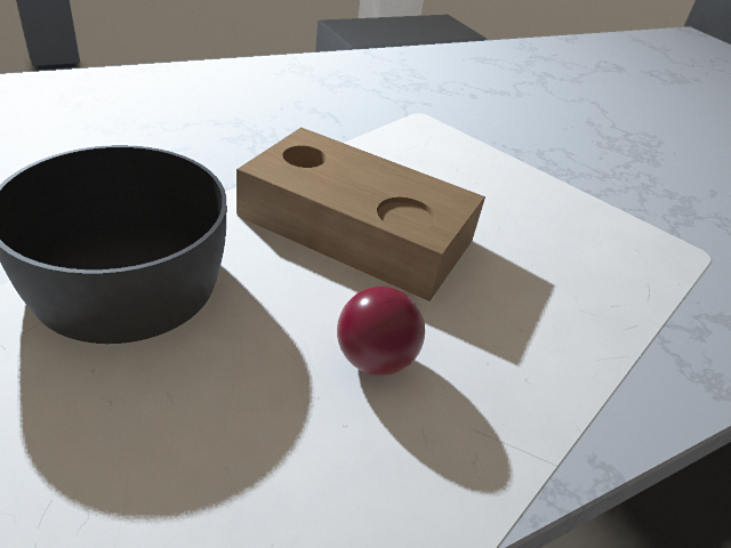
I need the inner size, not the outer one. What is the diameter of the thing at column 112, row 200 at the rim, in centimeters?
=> around 13.8 centimetres
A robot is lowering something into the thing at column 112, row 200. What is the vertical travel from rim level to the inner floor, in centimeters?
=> around 6.5 centimetres
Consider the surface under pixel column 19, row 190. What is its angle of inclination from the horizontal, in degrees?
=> around 88 deg
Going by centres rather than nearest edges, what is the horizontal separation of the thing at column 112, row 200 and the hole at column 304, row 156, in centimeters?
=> around 16.9 centimetres
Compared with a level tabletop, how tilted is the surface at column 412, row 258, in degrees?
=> around 90 deg
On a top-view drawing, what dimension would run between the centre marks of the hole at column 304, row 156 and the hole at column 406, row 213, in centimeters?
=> around 10.8 centimetres
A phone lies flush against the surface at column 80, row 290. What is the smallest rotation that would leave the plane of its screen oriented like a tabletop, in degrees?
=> around 87 deg
